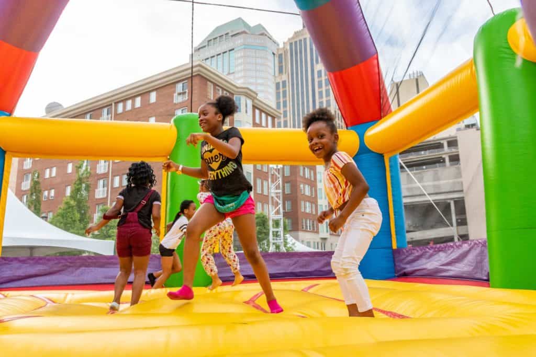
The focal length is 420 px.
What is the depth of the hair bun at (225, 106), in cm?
263.5
